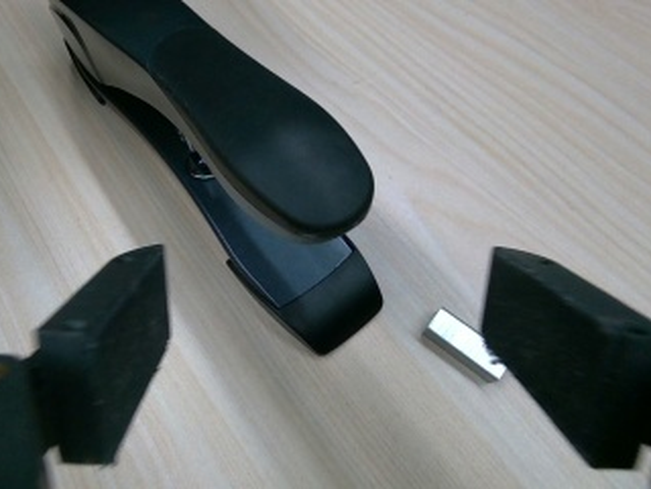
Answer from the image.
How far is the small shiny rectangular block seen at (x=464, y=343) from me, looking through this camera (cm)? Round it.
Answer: 19
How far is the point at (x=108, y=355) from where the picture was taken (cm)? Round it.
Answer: 6
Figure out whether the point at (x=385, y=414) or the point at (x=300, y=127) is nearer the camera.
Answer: point at (x=300, y=127)
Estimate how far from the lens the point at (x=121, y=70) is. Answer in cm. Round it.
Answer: 16
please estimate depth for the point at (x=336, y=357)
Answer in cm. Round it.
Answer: 19
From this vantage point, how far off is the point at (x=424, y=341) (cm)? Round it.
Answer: 20
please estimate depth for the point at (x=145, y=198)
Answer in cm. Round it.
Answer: 22
